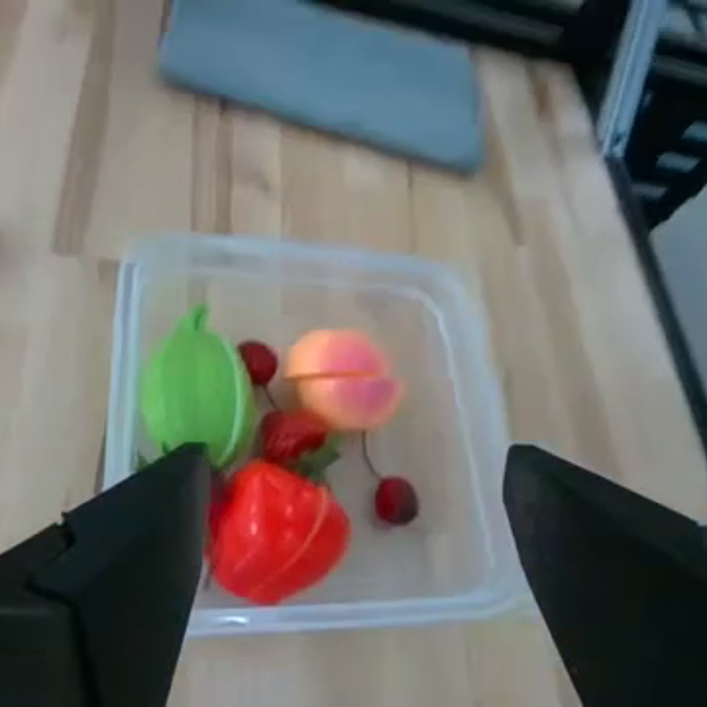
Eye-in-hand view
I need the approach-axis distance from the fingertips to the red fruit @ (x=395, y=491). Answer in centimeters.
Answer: About 17.5 centimeters along the axis.
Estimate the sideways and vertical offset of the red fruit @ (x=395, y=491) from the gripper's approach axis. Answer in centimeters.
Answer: You'd move 3.5 centimeters to the right and 11.2 centimeters down.
